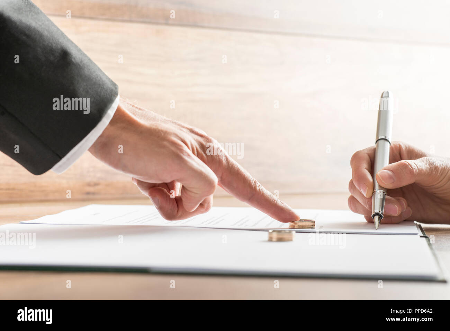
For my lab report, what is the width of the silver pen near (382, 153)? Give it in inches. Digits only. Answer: 0.4
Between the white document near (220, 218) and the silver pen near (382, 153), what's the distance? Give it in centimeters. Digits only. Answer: 14.7
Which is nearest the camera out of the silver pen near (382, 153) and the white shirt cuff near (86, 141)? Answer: white shirt cuff
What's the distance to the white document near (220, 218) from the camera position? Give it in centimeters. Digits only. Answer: 57.3
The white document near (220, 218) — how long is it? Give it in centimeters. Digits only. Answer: 32.7
